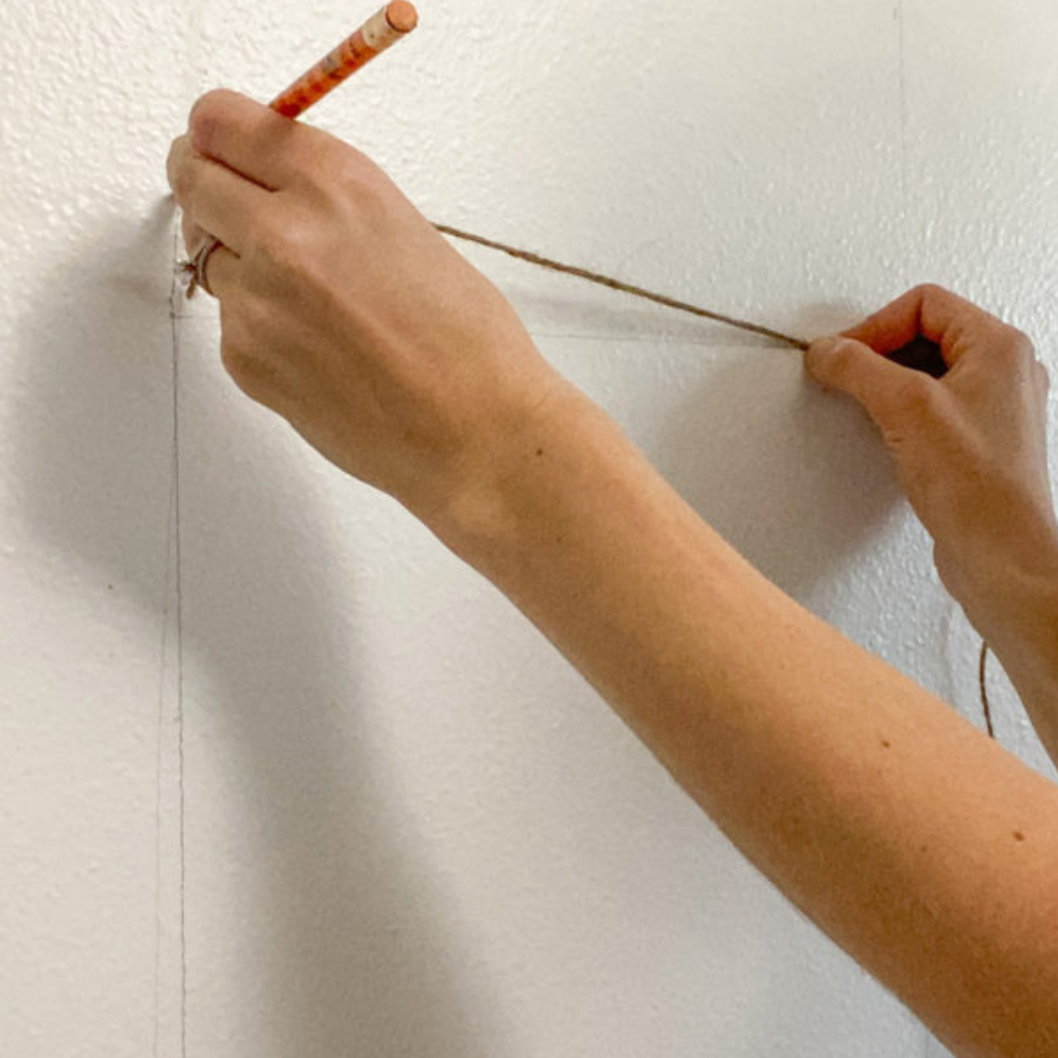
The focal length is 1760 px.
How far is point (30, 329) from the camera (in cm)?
63.6
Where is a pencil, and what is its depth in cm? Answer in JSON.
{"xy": [347, 59], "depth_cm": 56.2}
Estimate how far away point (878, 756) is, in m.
0.528
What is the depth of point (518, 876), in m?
0.726
